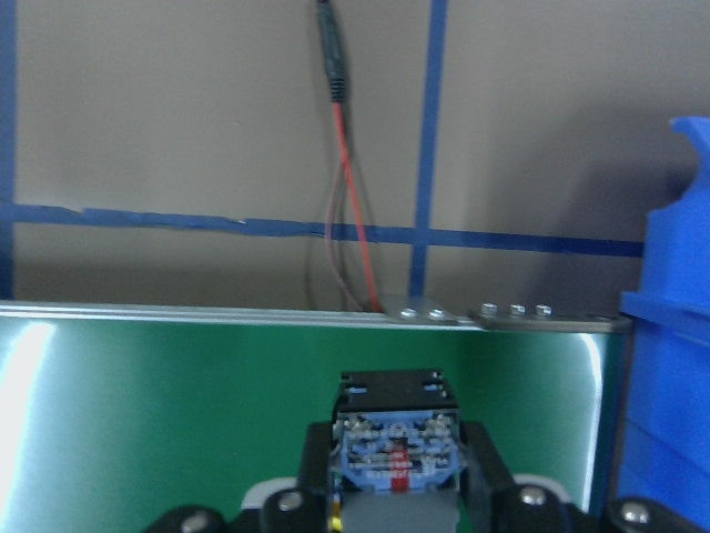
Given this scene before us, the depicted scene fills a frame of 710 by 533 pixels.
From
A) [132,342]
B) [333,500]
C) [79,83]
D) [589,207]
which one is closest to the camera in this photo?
[333,500]

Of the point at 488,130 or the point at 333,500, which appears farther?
the point at 488,130

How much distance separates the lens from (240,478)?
9.68 inches

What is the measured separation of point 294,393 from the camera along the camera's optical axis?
24.5 centimetres

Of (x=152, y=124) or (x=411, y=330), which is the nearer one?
(x=411, y=330)

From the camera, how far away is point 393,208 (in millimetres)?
311

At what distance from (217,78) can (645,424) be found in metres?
0.33

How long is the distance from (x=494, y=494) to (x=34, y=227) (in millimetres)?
283

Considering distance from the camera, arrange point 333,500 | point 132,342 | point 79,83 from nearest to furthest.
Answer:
point 333,500
point 132,342
point 79,83

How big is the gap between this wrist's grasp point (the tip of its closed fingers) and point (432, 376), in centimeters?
2.6

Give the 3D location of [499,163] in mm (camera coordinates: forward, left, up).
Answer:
(315, -87, 63)

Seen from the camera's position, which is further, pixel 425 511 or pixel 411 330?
pixel 411 330

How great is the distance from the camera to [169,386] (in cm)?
23.8

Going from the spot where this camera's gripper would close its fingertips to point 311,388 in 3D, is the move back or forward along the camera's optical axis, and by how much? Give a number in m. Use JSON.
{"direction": "forward", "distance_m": 0.086}

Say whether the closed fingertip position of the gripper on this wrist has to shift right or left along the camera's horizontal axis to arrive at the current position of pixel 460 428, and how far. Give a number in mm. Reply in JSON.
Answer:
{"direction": "right", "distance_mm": 19}

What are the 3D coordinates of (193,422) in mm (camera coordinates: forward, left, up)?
(241, 76, -73)

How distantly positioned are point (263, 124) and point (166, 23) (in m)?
0.07

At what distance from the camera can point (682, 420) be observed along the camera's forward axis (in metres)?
0.29

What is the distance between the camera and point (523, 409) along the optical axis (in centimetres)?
25.8

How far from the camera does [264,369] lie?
243mm

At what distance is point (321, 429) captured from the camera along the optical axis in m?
0.15

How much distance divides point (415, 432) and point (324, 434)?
0.085 ft

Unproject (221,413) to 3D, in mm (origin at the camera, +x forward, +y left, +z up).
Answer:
(242, 64, -69)

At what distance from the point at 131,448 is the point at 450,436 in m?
0.16

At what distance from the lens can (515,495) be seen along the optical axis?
11.3 cm

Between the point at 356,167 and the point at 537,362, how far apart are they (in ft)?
0.48

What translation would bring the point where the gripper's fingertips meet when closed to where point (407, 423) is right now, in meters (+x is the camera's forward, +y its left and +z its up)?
(-0.011, -0.003, 0.012)
